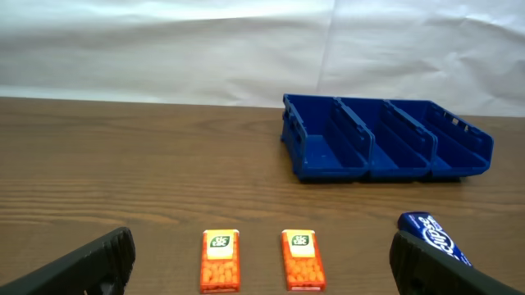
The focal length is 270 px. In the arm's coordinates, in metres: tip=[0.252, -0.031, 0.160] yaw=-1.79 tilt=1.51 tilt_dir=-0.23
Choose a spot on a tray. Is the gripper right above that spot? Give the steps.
Tray: pixel (328, 170)
Where the gripper would land: below the picture
Error right in the picture: about 0.096 m
Error up in the picture: about 0.244 m
Picture right, in the arm's axes = (cos(yaw), sin(yaw)) = (cos(-1.79), sin(-1.79)) = (-0.217, -0.976)
Picture up, in the arm's axes = (-sin(yaw), cos(yaw)) = (0.976, -0.217)
Move = error right * picture right + error up * picture up = 0.096 * (-0.217, -0.976) + 0.244 * (0.976, -0.217) = (0.217, -0.147) m
Goal = tip + move = (0.252, -0.031) + (0.217, -0.147) = (0.469, -0.178) m
Length of the move = sqrt(0.217^2 + (-0.147)^2) = 0.262 m
Lined up (within 0.02 m)? 0.262 >= 0.02, so no
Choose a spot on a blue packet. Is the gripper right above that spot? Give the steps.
Blue packet: pixel (435, 233)
Where the gripper would land: below the picture
Error right in the picture: about 0.204 m
Error up in the picture: about 0.154 m
Picture right, in the arm's axes = (cos(yaw), sin(yaw)) = (cos(-1.79), sin(-1.79)) = (-0.217, -0.976)
Picture up, in the arm's axes = (-sin(yaw), cos(yaw)) = (0.976, -0.217)
Move = error right * picture right + error up * picture up = 0.204 * (-0.217, -0.976) + 0.154 * (0.976, -0.217) = (0.106, -0.233) m
Goal = tip + move = (0.252, -0.031) + (0.106, -0.233) = (0.358, -0.264) m
Length of the move = sqrt(0.106^2 + (-0.233)^2) = 0.256 m
Lined up (within 0.02 m)? 0.256 >= 0.02, so no
